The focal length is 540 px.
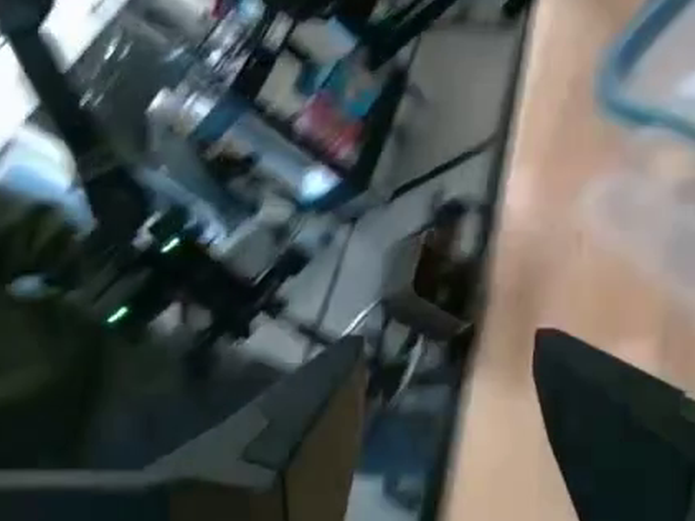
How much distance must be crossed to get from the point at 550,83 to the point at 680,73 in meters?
0.102

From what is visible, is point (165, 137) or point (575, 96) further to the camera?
point (165, 137)

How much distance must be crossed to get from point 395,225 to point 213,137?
2.712 feet

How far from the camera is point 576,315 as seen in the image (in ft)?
0.740

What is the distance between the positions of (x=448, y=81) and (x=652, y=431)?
2536mm

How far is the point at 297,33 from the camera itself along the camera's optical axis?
7.817 feet

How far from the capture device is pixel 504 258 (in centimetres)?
28.8

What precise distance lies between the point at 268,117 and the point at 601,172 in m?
2.042

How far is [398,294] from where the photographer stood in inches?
10.40

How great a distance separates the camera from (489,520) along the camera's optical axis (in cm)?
20.9

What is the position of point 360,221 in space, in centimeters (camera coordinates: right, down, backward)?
(6.7, -17.6, -245.0)

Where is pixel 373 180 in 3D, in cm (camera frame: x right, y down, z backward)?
(12.7, -36.7, -246.7)

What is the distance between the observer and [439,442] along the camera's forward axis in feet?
0.854

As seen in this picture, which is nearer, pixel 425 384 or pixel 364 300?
pixel 425 384

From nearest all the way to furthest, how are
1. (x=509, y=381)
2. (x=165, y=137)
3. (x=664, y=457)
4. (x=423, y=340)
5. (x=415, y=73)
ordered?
(x=664, y=457)
(x=509, y=381)
(x=423, y=340)
(x=165, y=137)
(x=415, y=73)

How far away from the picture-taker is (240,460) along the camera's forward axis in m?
0.059

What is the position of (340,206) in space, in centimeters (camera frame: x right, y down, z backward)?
(-2.3, -24.2, -244.5)

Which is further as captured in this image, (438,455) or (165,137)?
(165,137)

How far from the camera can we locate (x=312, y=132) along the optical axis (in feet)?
7.338

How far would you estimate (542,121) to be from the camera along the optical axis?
32.5 centimetres

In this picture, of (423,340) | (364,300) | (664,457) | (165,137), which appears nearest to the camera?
(664,457)

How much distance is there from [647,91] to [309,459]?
0.274 metres

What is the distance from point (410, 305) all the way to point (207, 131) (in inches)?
84.47
